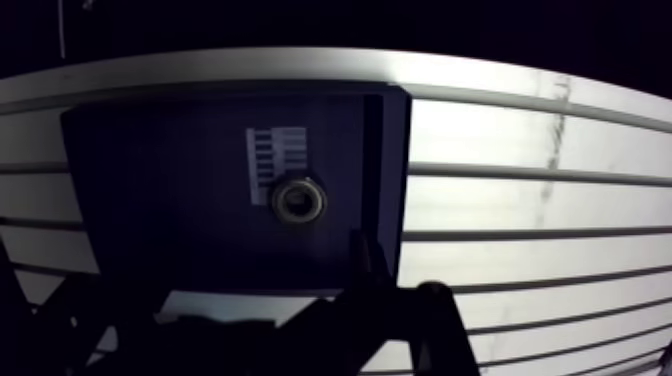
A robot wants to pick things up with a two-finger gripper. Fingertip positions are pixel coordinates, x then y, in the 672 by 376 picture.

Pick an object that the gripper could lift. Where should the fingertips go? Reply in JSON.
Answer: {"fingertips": [[257, 195], [343, 197]]}

